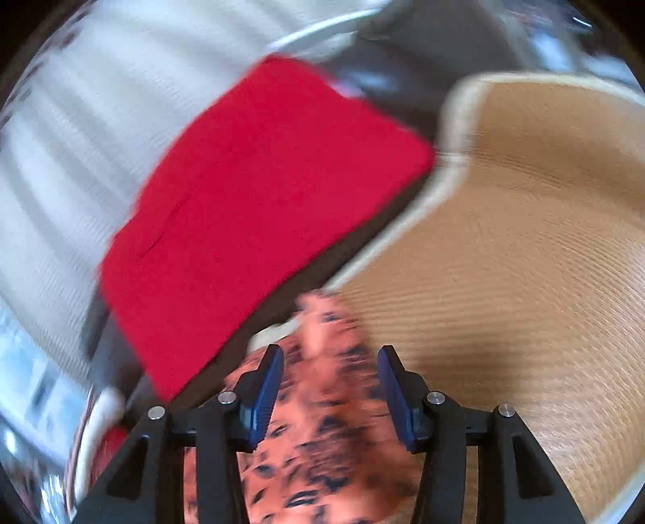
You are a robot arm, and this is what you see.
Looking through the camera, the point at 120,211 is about 0.624 m away.
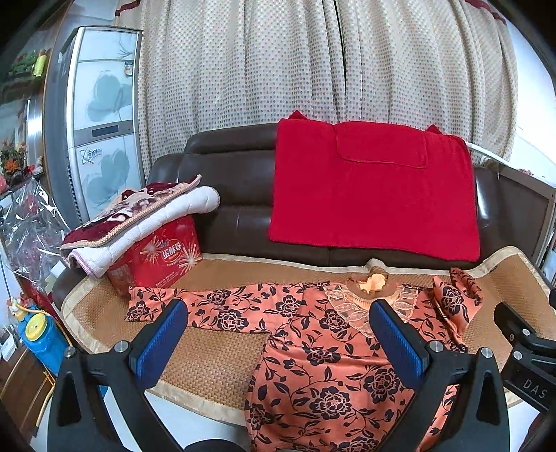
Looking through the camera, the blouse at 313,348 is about 0.403 m away.
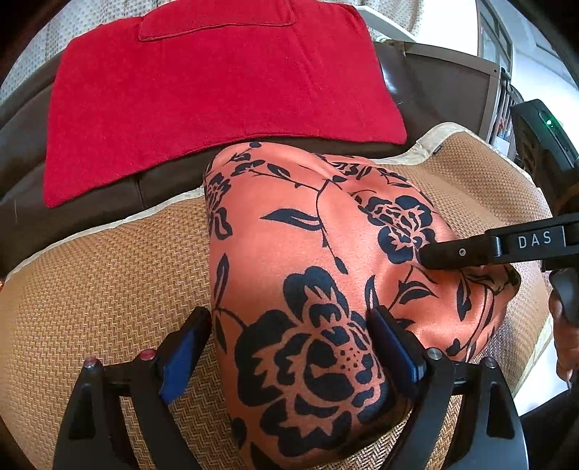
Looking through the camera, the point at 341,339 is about 0.081 m away.
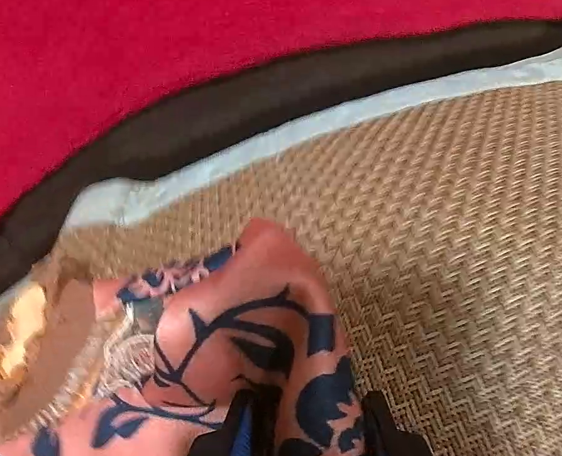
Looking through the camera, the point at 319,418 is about 0.088 m away.
